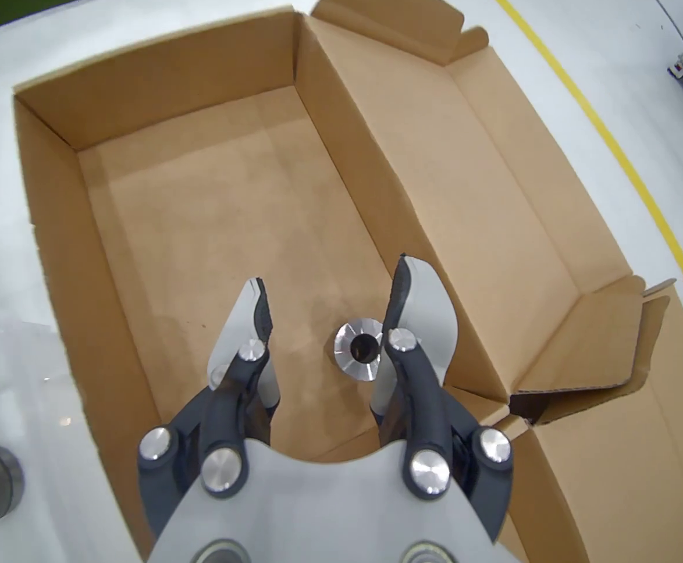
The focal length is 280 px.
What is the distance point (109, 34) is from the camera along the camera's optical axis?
25.0 centimetres

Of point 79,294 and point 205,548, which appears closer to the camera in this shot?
point 205,548

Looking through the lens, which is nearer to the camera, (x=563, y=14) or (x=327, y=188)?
(x=327, y=188)

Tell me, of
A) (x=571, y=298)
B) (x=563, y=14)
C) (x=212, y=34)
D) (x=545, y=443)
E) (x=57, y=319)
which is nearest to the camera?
(x=57, y=319)

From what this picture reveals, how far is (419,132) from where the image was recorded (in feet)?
0.716

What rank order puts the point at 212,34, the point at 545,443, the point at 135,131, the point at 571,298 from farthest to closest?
the point at 571,298
the point at 135,131
the point at 212,34
the point at 545,443

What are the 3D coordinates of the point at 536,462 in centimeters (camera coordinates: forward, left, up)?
(16.7, -12.1, -11.3)

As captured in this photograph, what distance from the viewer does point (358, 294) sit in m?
0.230

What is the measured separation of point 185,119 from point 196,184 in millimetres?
65

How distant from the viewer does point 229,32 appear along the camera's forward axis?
19.4 cm

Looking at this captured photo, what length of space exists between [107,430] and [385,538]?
0.165 m

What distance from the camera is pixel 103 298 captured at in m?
0.184

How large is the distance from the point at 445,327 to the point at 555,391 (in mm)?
111

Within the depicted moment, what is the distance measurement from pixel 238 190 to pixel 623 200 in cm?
164.7

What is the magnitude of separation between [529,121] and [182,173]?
0.372 meters

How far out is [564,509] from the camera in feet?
0.515

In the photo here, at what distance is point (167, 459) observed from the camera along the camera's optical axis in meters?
0.064

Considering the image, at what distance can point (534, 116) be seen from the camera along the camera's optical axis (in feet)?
1.010

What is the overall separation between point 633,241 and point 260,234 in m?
1.599

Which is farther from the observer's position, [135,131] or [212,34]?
[135,131]

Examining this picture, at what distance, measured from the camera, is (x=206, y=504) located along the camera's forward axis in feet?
0.170

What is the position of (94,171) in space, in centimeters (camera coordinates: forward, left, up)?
(21.8, 20.7, 9.2)

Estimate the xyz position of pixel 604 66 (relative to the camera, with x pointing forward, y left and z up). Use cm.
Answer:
(141.3, -149.4, 121.5)
